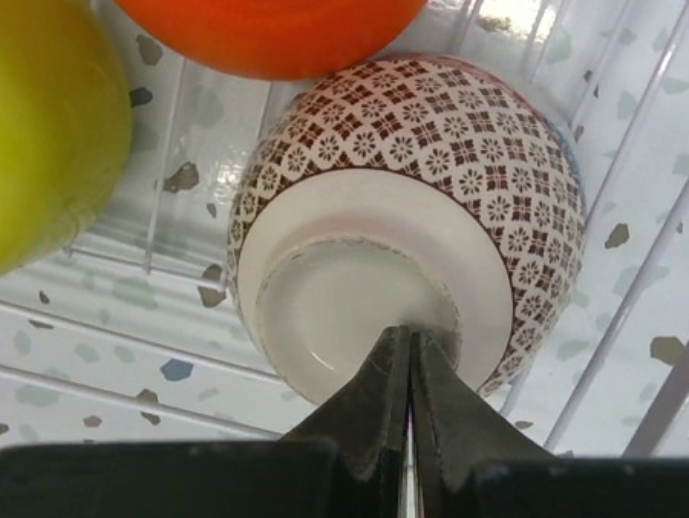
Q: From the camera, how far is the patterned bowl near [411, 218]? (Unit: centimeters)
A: 13.8
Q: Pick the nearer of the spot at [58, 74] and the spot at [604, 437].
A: spot at [58, 74]
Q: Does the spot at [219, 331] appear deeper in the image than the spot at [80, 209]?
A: Yes
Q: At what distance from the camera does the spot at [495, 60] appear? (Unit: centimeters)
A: 22.3
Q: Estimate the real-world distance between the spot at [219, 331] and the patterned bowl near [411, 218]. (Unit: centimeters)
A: 15.8
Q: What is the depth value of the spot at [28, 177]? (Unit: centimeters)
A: 16.7
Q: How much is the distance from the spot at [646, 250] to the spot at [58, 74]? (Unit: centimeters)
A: 22.6
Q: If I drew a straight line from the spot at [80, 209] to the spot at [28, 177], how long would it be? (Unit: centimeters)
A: 3.6
